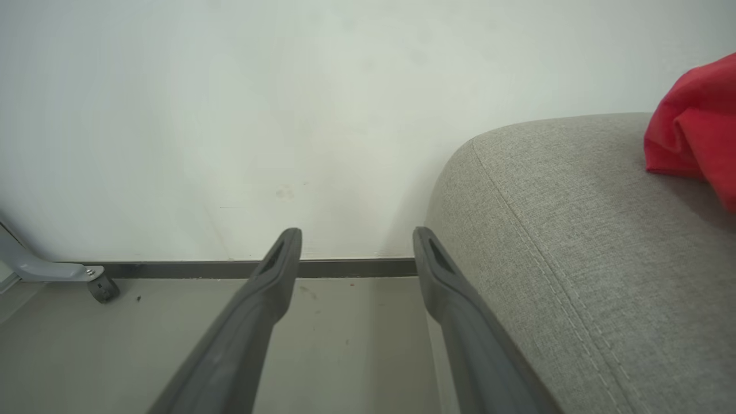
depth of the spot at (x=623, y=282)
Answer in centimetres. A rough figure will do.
13 cm, roughly.

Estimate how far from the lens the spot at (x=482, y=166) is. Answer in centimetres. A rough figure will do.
Depth: 27 cm.

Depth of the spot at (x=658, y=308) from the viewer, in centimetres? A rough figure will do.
Close to 12 cm.

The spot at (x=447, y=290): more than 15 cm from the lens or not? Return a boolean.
false

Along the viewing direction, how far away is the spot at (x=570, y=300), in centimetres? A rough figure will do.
14 cm from the camera.

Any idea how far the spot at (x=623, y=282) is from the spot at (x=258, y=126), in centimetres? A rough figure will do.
Around 45 cm.

